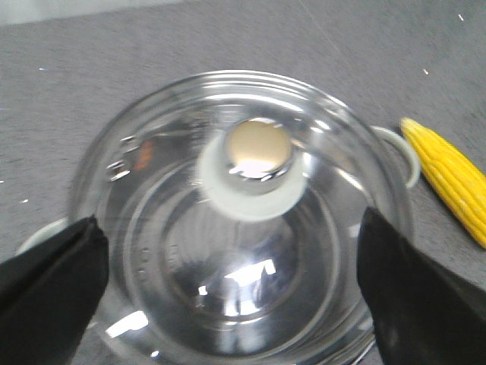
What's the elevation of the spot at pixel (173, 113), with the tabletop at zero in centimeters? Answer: 12.9
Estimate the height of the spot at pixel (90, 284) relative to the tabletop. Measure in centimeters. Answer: 27.3
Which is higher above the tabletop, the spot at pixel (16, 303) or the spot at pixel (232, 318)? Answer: spot at pixel (16, 303)
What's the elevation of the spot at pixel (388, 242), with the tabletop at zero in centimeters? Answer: 28.4
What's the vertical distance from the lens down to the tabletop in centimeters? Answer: 36.7
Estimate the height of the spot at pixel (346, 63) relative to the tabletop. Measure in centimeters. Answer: 0.0
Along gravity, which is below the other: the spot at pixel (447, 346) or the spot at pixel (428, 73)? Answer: spot at pixel (428, 73)
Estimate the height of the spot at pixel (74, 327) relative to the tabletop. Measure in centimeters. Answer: 27.3
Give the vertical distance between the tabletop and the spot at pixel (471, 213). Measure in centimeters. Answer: 3.0
